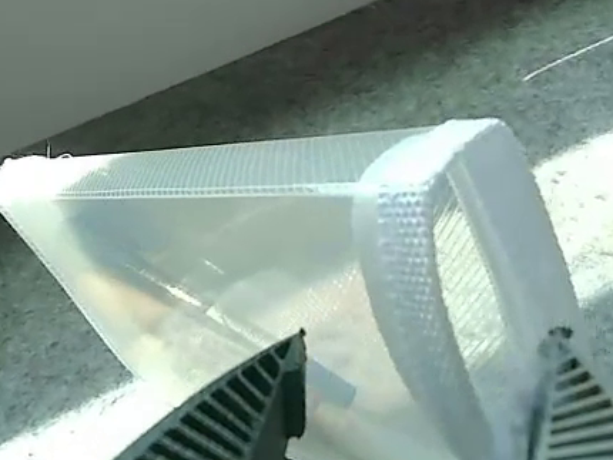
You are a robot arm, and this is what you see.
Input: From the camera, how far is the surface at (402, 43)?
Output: 16.4 in
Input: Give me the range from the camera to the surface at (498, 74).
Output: 14.8 in
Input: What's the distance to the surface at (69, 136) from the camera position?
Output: 16.1 in
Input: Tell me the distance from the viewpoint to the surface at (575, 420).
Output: 3.8 in
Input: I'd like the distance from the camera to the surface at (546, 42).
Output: 15.3 in
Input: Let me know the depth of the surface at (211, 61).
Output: 17.2 in
